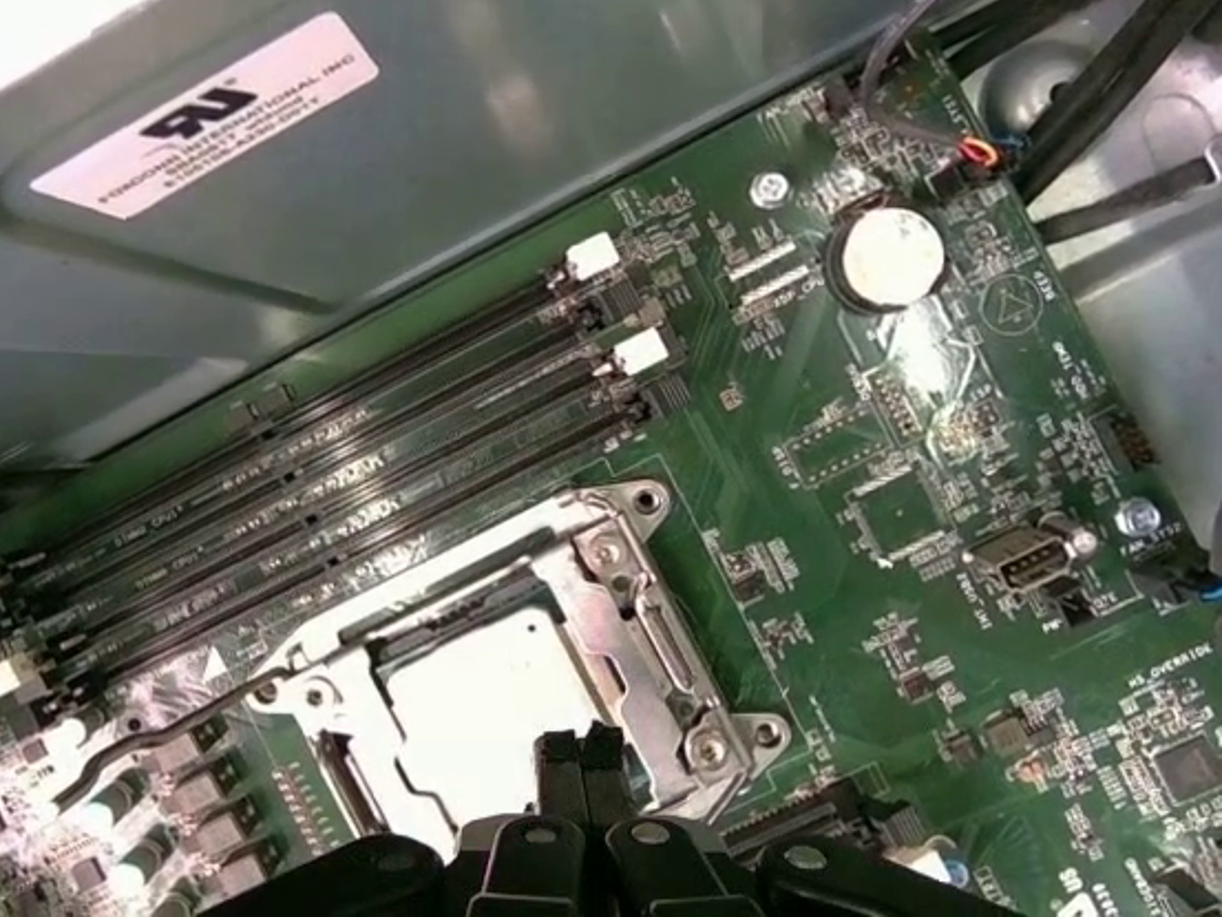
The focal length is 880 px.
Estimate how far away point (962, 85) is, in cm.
19.5
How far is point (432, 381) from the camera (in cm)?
18.7
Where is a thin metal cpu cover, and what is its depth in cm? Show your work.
Location: (542, 628)
Edge pixels: (342, 801), (684, 630)
Span in pixels = sqrt((684 - 342)^2 + (801 - 630)^2) = 382 px
Real span: about 8.1 cm
Distance from the camera = focal length * real span / span in pixels = 880 * 8.1 / 382 = 18.7 cm
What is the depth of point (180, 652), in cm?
19.5
